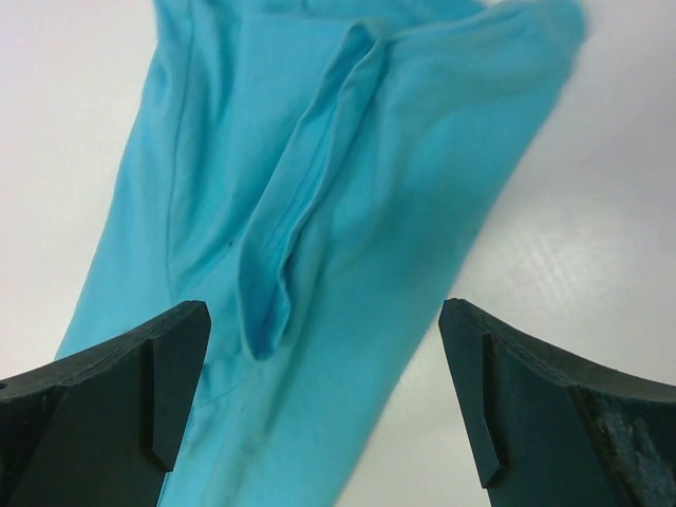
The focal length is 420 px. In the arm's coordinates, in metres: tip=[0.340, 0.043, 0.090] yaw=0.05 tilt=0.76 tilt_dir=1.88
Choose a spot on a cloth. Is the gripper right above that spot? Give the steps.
Cloth: pixel (318, 233)
Spot straight below the gripper: (362, 273)
Gap right in the image ≈ -0.022 m
Gap up in the image ≈ 0.021 m
Image right, in the arm's axes = (cos(yaw), sin(yaw)) = (cos(0.05), sin(0.05)) = (0.999, 0.050)
Image up, in the arm's axes = (-sin(yaw), cos(yaw)) = (-0.050, 0.999)
Move = gap right × image right + gap up × image up = -0.022 × (0.999, 0.050) + 0.021 × (-0.050, 0.999) = (-0.023, 0.020) m
New position = tip + move = (0.340, 0.043) + (-0.023, 0.020) = (0.317, 0.063) m
Length of the move = √((-0.023)² + 0.020²) = 0.030 m
Lined up (within 0.02 m)? 0.030 ≥ 0.02, so no
